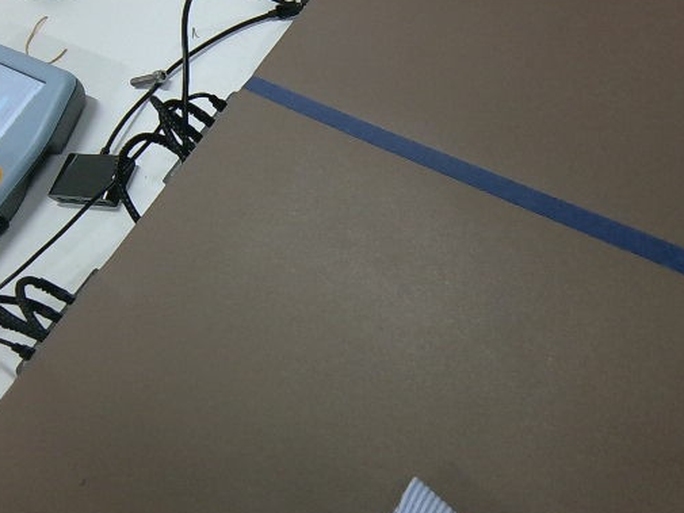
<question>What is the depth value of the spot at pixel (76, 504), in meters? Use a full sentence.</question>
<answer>The spot at pixel (76, 504) appears at a camera distance of 0.291 m.</answer>
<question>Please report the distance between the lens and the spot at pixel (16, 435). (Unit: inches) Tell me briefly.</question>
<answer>The depth of the spot at pixel (16, 435) is 12.7 in.</answer>
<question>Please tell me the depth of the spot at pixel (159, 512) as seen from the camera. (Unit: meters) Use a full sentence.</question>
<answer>Measured from the camera, the spot at pixel (159, 512) is 0.272 m away.</answer>
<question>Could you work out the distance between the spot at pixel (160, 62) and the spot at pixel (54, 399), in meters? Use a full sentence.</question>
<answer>In the real scene, the spot at pixel (160, 62) and the spot at pixel (54, 399) are separated by 0.374 m, point to point.</answer>
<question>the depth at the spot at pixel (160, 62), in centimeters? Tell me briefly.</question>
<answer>The depth of the spot at pixel (160, 62) is 59.7 cm.</answer>
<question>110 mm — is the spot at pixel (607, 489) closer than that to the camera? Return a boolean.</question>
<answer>False</answer>
